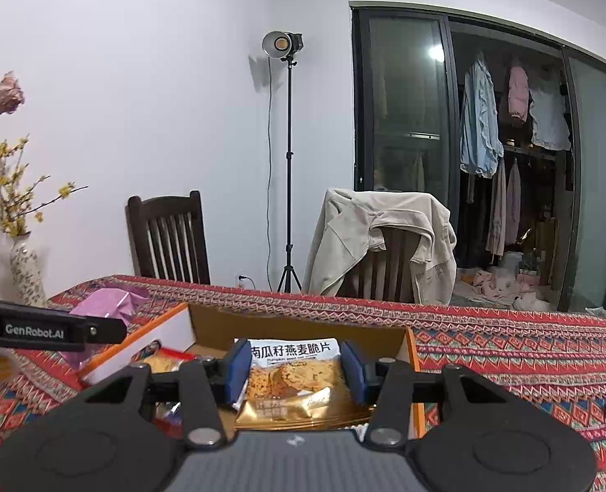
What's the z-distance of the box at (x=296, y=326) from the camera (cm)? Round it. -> 40
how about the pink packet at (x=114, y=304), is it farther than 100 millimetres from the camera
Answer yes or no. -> Yes.
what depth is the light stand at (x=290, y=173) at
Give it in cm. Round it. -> 181
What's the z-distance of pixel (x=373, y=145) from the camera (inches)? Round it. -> 73
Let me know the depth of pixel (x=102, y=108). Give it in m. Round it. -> 0.71
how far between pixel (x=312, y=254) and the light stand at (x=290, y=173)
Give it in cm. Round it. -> 75
